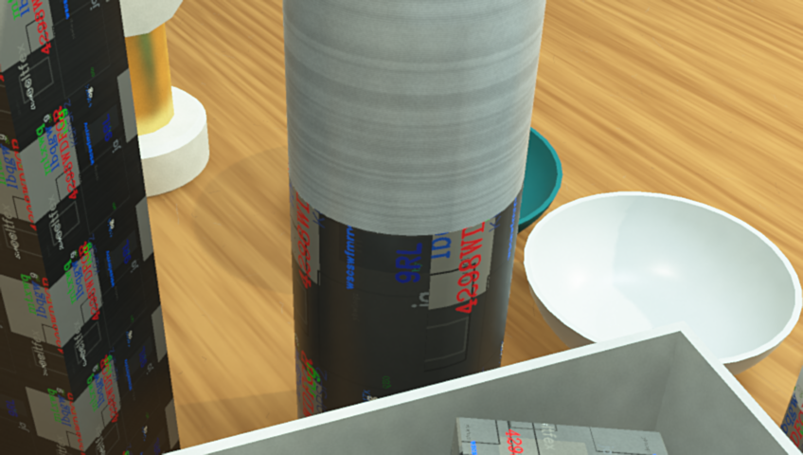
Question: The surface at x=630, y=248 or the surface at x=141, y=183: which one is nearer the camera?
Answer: surface at x=141, y=183

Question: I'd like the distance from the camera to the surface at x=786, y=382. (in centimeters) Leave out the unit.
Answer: 52.6

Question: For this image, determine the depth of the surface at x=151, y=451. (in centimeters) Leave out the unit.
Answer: 44.6

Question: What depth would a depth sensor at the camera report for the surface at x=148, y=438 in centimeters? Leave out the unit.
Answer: 43.9

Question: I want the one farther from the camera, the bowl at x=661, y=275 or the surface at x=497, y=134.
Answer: bowl at x=661, y=275

